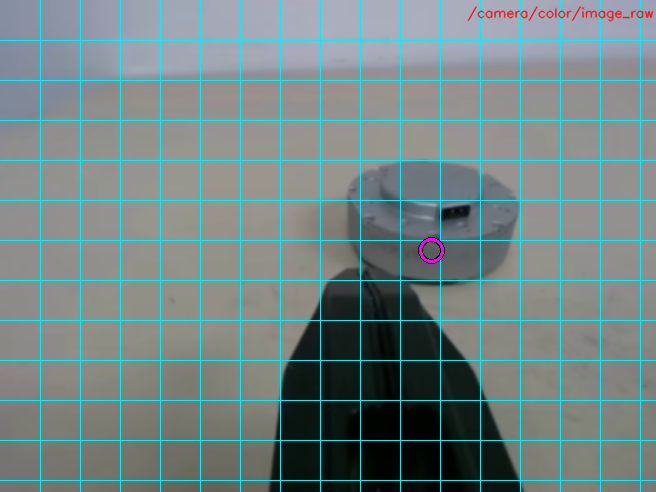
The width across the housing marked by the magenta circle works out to 8.2 centimeters.
